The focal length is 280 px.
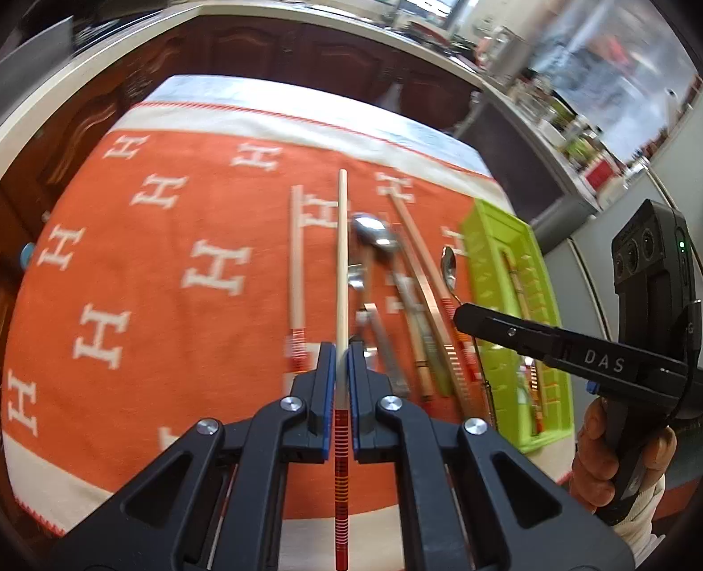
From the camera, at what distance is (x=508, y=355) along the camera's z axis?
0.224 m

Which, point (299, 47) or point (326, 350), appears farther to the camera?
point (299, 47)

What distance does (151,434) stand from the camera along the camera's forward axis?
0.129m

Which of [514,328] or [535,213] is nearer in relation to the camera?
[514,328]

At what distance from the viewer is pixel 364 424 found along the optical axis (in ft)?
0.240

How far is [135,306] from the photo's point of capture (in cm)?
16.1

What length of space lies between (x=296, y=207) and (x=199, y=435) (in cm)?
23.0

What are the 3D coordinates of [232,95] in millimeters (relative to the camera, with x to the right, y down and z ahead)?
(-186, -298, 327)

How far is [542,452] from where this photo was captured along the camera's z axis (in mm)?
230

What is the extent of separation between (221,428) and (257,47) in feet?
3.304

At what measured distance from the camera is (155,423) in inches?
5.26

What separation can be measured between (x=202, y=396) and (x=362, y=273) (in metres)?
0.167

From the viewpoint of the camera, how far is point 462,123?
3.141 feet

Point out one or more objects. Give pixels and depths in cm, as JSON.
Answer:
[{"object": "chopstick", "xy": [342, 245], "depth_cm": 15.5}, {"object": "orange cloth", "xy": [150, 308], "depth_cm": 16.6}]

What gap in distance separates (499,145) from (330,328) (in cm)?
95.9

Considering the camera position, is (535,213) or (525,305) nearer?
(525,305)

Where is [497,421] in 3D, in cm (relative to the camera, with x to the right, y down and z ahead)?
(13.8, 12.9, 21.1)

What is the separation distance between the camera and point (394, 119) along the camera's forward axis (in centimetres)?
45.2
